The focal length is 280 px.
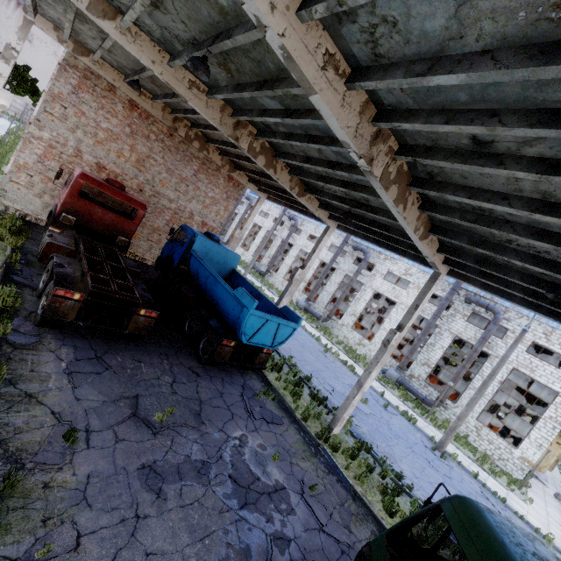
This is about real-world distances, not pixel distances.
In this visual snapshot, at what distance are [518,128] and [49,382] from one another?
9627mm

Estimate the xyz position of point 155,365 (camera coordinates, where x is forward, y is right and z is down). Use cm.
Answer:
(893, -398, 269)

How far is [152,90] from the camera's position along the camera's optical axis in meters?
12.9

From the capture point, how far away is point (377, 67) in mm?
4262

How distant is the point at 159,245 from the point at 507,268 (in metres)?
17.4

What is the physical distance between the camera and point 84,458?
521cm

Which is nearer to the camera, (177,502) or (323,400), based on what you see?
(177,502)

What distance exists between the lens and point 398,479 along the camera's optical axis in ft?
35.1

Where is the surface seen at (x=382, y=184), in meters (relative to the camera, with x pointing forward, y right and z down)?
(6.35, 2.31, -2.17)

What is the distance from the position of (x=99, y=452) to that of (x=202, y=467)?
7.22 ft

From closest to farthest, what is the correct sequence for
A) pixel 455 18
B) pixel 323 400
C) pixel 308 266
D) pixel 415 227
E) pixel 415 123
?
1. pixel 455 18
2. pixel 415 123
3. pixel 415 227
4. pixel 323 400
5. pixel 308 266

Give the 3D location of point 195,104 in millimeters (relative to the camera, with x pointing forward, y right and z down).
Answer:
(8820, -2660, -5526)

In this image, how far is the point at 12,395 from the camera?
5523 mm

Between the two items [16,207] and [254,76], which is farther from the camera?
[16,207]

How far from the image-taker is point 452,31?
321 centimetres

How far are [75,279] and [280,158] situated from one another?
796cm

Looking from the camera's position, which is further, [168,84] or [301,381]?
[301,381]

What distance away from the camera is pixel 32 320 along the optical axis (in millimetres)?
7699

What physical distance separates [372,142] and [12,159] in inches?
772

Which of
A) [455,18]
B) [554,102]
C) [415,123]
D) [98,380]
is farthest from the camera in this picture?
[98,380]

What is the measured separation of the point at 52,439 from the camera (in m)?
5.14

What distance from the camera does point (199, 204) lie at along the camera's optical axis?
59.6 ft

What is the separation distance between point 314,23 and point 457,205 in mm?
5171
